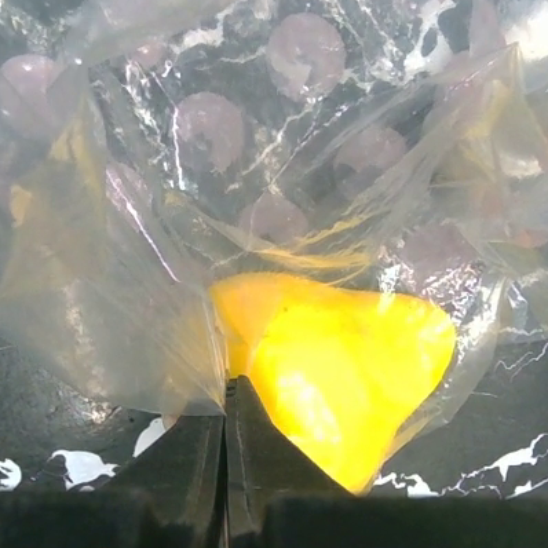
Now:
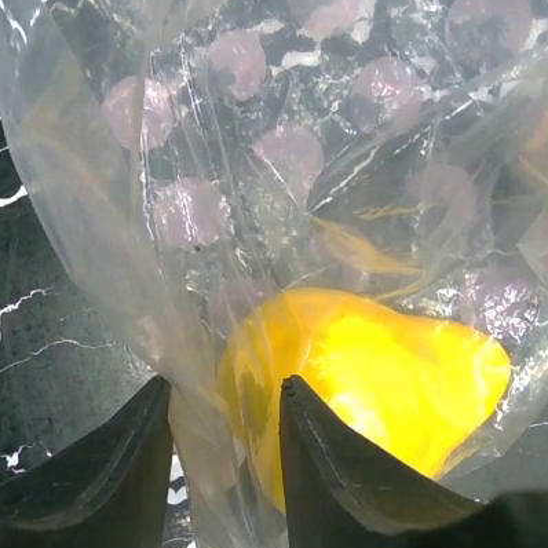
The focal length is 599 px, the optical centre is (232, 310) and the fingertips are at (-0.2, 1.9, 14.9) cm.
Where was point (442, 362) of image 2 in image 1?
[387, 343]
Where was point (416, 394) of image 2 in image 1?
[362, 378]
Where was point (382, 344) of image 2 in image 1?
[327, 333]
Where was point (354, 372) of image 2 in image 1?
[299, 365]
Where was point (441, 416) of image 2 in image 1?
[388, 396]
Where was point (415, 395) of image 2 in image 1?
[361, 380]
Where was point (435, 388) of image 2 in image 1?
[381, 370]
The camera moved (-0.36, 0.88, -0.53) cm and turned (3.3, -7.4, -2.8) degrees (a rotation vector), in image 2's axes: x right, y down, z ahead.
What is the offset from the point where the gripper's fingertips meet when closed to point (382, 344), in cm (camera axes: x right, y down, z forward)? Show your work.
Same point in image 1: (327, 333)
Lens distortion: small
Without the rotation = (327, 333) rotated by (-3.3, 7.4, 2.8) degrees = (407, 376)
Shift in y = 376 − 344 = 32 px
Pixels from centre = 376 − 310 = 66 px
Depth = (focal length × move down − pixels from centre × move ahead) ÷ shift = (599 × 0.88 − 66 × (-0.53)) ÷ 32 = (527.12 − (-34.98)) ÷ 32 = 562.1 ÷ 32 = 17.6 cm
Right of the camera = (x − centre x) × depth ÷ focal length = (382 − 232) × 17.6 ÷ 599 = 4.4 cm
Down from the camera = (y − centre y) × depth ÷ focal length = (344 − 310) × 17.6 ÷ 599 = 1.0 cm
From the fingertips = (right, down, depth) − fingertips = (4.4, 1.0, 17.6) − (-0.2, 1.9, 14.9) = (4.6, -0.9, 2.7) cm
Between the fingers? no
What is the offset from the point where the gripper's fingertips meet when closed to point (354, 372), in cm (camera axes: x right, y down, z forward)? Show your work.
Same point in image 1: (299, 365)
Lens distortion: small
Without the rotation = (299, 365) rotated by (-3.3, 7.4, 2.8) degrees = (376, 407)
Shift in y = 407 − 372 = 35 px
Pixels from centre = 407 − 310 = 97 px
Depth = (focal length × move down − pixels from centre × move ahead) ÷ shift = (599 × 0.88 − 97 × (-0.53)) ÷ 35 = (527.12 − (-51.41)) ÷ 35 = 578.53 ÷ 35 = 16.5 cm
Right of the camera = (x − centre x) × depth ÷ focal length = (354 − 232) × 16.5 ÷ 599 = 3.4 cm
Down from the camera = (y − centre y) × depth ÷ focal length = (372 − 310) × 16.5 ÷ 599 = 1.7 cm
From the fingertips = (right, down, depth) − fingertips = (3.4, 1.7, 16.5) − (-0.2, 1.9, 14.9) = (3.6, -0.2, 1.6) cm
Between the fingers? maybe
